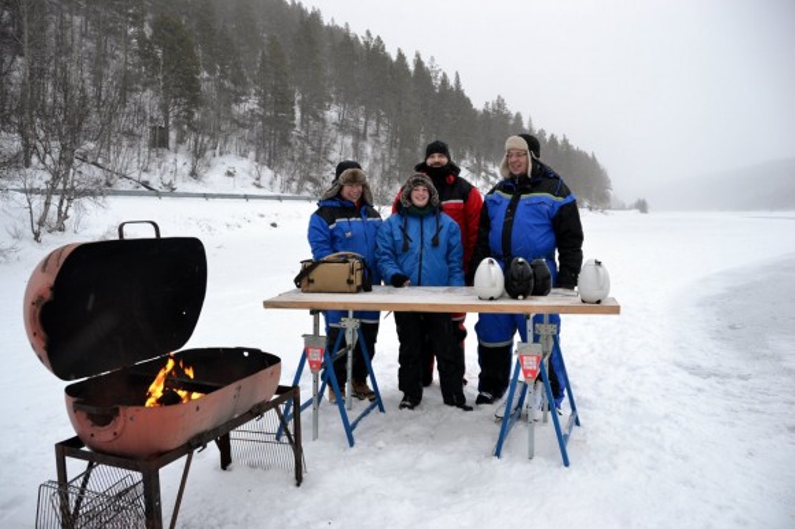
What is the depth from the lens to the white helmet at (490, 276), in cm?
299.4
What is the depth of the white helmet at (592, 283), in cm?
281.6
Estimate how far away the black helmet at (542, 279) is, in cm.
314.1
